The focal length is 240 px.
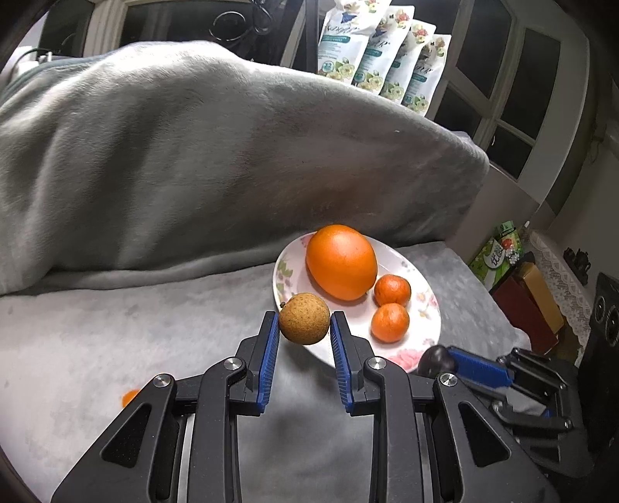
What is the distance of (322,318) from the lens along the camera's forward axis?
113 millimetres

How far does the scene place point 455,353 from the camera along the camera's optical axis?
0.123m

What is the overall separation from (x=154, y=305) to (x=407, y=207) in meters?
0.323

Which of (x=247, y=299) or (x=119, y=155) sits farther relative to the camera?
(x=247, y=299)

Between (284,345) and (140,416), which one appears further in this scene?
(284,345)

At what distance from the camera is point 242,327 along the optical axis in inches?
7.66

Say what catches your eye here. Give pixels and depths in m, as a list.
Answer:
- plate [425,333]: 0.206 m

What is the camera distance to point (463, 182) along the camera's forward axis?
0.310m

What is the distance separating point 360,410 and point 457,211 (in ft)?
1.345

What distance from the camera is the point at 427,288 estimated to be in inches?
9.81

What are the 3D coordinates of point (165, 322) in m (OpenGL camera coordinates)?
(-0.121, -0.057, -0.175)

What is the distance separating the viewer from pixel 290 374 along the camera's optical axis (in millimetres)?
176

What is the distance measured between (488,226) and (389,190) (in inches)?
19.32

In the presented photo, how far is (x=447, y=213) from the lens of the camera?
351 mm

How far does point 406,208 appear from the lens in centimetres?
30.0

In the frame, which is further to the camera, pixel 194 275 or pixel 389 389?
pixel 194 275

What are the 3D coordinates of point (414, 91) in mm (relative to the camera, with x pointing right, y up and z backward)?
(224, 337, -359)

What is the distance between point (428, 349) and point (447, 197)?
28.9 cm
